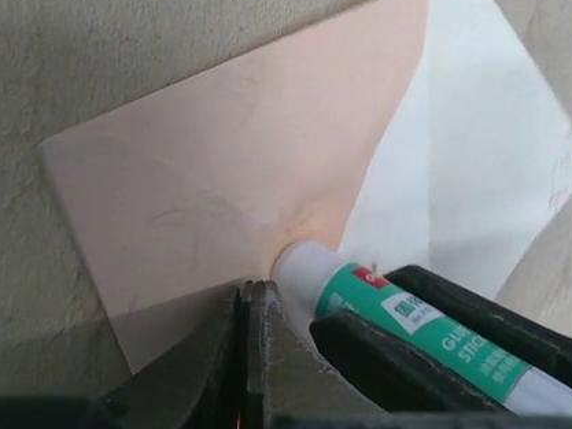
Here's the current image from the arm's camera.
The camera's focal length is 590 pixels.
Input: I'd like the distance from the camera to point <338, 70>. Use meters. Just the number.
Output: 0.151
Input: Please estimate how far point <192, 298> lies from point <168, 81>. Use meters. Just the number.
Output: 0.053
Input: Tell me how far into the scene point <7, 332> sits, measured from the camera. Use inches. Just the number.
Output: 4.5
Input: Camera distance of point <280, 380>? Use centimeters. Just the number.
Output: 8.4
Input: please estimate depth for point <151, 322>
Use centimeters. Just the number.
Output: 13.6
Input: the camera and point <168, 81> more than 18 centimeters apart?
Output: no
